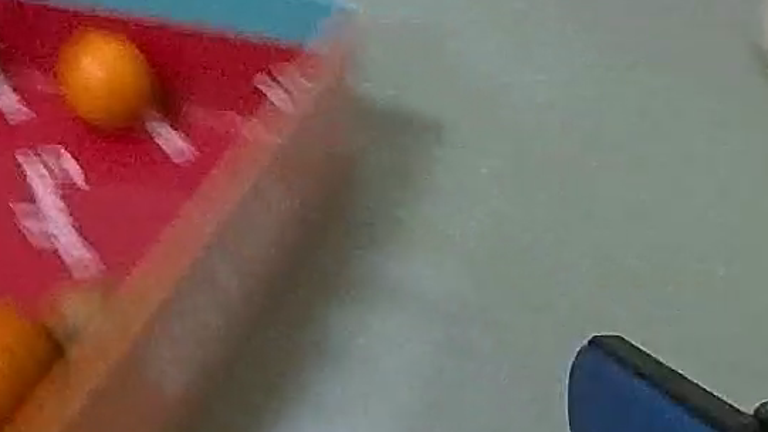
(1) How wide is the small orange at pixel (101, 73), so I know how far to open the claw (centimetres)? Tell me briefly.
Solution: Around 3.9 centimeters across.
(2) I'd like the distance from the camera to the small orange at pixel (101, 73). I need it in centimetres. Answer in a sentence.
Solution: The small orange at pixel (101, 73) sits about 36.0 centimeters away.
